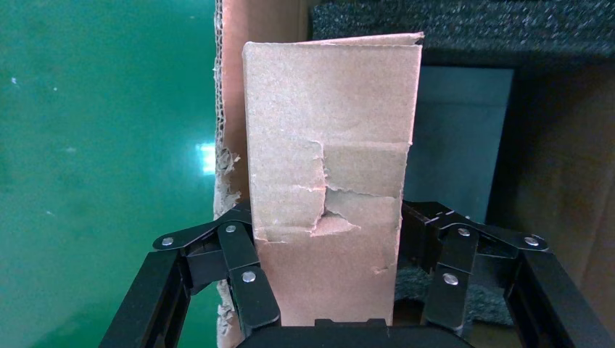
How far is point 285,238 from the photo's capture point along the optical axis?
0.121 meters

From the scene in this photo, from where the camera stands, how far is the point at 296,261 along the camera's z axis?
0.124 m

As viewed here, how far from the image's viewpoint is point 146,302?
88 mm

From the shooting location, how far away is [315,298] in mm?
129

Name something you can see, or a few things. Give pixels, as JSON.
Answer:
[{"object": "box", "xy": [330, 144]}]

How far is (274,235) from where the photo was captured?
121mm

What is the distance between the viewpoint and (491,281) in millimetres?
114
